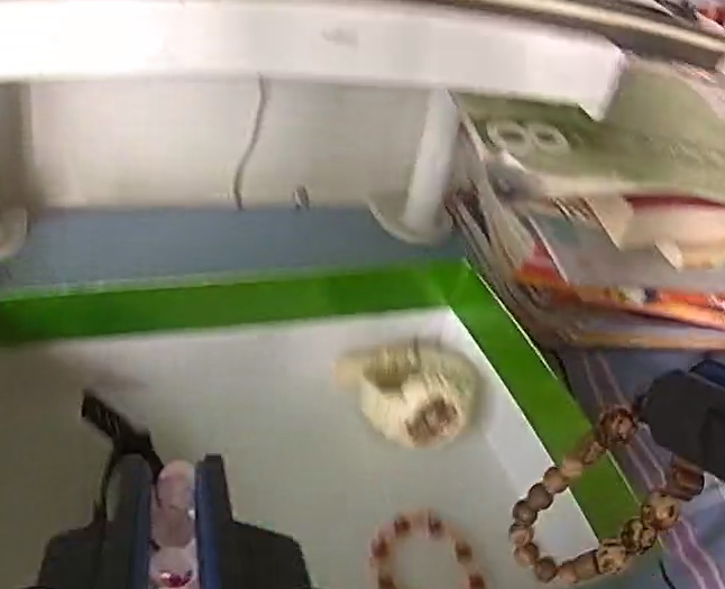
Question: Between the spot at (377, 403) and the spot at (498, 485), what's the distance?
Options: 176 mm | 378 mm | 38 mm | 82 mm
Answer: 82 mm

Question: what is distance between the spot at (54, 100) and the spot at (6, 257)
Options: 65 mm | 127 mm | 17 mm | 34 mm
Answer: 127 mm

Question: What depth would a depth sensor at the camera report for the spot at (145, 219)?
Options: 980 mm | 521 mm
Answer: 521 mm

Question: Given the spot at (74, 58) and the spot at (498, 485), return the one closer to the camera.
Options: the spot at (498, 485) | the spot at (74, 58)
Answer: the spot at (74, 58)

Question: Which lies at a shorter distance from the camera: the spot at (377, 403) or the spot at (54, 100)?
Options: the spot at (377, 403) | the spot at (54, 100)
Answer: the spot at (377, 403)

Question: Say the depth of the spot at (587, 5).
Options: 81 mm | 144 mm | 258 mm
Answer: 258 mm

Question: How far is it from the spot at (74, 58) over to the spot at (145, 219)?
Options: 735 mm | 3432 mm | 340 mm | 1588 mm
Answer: 340 mm

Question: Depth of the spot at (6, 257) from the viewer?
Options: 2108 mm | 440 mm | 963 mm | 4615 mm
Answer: 440 mm

